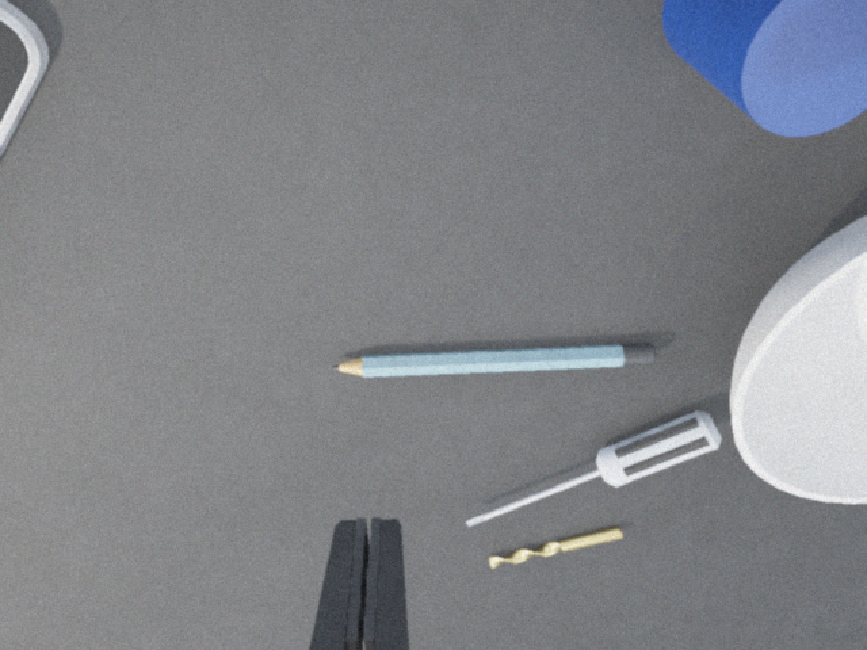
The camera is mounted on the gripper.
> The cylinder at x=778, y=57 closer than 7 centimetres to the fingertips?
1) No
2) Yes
1
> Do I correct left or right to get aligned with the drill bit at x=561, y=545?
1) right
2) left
1
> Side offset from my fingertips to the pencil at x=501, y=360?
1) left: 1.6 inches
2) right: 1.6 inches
2
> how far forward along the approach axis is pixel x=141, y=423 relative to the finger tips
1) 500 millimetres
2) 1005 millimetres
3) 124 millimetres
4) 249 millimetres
3
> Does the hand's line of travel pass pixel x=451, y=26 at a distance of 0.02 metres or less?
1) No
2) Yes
1
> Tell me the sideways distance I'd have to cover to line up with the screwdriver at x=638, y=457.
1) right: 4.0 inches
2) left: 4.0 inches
1
